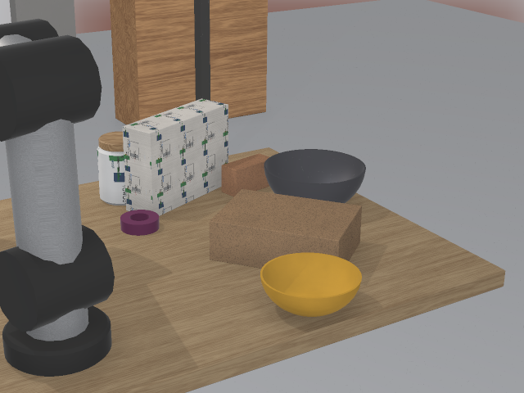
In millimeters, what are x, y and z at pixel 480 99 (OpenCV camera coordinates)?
(1128, -501, 4847)

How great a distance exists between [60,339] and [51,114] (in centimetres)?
28.6

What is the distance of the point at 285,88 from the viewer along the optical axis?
500.7 cm

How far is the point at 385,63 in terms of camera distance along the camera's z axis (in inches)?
217.98

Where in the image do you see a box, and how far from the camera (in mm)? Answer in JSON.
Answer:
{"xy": [175, 155], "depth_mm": 1588}

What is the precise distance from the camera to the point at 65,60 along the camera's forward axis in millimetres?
1042

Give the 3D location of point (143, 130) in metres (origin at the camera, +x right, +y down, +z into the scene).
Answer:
(-0.193, -0.108, 1.533)

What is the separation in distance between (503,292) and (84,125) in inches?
88.55

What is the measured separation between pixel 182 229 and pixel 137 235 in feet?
0.24

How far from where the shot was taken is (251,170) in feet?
5.50

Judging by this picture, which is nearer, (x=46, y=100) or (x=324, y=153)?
(x=46, y=100)

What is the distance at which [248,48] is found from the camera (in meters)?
4.42

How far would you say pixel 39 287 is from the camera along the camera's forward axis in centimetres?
108.3

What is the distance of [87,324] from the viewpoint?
117.5 centimetres

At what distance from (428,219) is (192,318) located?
2235mm

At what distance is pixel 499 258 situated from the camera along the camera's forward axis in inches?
121.71

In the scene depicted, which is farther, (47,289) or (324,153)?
(324,153)
